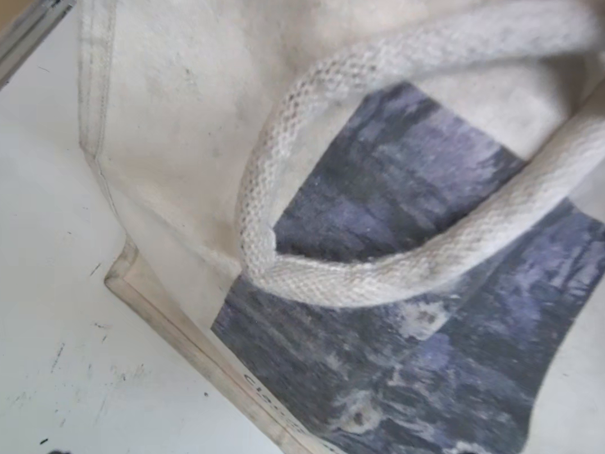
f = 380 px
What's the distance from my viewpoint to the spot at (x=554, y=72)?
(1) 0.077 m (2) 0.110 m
2
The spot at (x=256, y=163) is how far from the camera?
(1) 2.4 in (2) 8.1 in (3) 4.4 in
3
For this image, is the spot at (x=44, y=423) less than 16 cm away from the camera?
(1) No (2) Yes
1
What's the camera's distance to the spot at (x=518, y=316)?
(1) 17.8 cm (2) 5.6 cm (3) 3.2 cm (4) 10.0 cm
1
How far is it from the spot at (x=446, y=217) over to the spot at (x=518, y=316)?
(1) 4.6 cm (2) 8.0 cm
2
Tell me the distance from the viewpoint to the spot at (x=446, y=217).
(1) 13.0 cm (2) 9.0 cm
1
